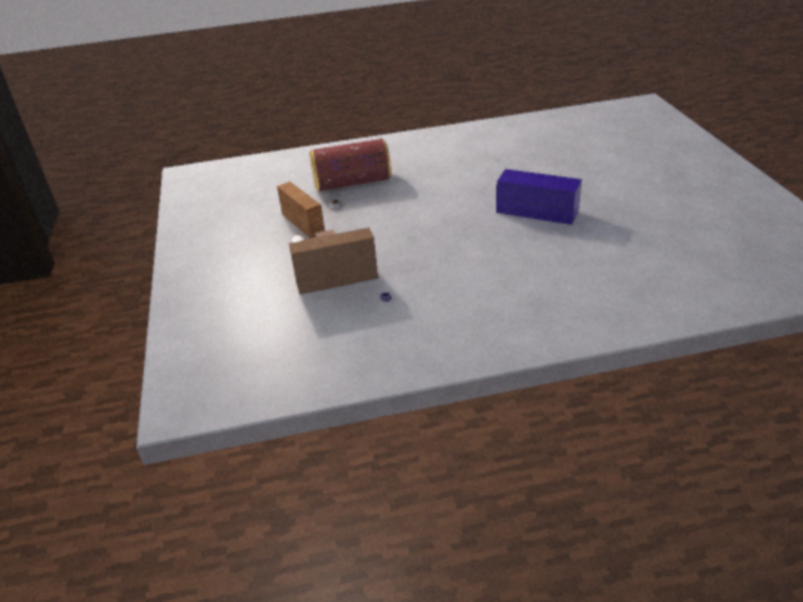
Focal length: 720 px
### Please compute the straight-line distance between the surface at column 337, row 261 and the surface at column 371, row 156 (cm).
27.0

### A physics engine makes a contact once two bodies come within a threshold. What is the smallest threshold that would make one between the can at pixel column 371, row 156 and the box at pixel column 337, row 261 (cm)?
21.5

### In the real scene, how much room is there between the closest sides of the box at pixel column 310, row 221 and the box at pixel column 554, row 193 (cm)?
25.1

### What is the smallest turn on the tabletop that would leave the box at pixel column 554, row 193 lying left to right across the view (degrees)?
24

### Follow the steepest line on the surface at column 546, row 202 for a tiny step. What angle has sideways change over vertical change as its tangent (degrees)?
0

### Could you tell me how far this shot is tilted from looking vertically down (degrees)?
53

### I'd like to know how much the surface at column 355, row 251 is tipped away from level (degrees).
90

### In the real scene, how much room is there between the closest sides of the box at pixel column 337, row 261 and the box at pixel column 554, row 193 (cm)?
21.6

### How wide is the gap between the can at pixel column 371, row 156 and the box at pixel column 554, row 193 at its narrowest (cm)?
18.2

